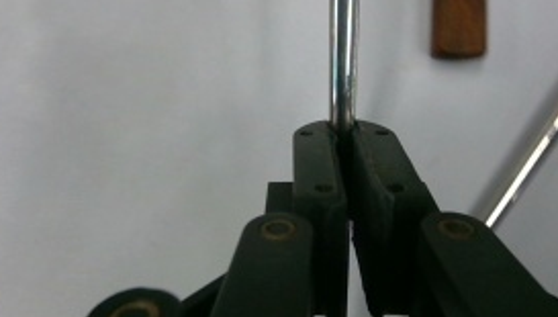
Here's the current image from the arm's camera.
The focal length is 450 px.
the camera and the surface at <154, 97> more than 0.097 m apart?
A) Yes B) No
A)
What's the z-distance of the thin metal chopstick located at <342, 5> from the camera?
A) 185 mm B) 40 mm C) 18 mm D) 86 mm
D)
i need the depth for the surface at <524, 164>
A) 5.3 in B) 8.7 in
A)
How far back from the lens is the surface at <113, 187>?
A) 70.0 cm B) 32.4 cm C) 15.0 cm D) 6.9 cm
C)
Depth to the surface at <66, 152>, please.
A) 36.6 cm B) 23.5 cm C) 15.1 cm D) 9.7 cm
C)
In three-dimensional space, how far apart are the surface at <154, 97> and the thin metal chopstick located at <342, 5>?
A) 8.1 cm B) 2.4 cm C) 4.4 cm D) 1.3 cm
A)
